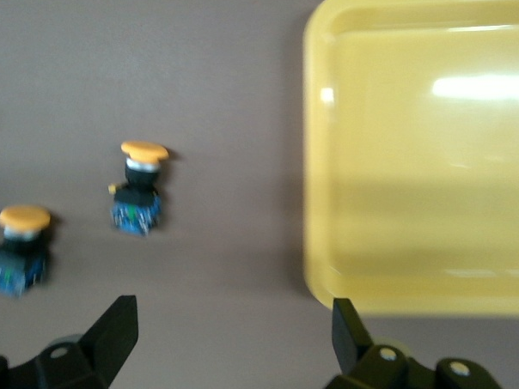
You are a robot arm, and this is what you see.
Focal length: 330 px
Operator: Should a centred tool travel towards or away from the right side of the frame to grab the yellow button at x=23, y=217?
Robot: away from
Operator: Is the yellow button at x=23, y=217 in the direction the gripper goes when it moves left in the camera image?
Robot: yes
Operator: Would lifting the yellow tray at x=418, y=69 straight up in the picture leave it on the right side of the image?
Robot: yes
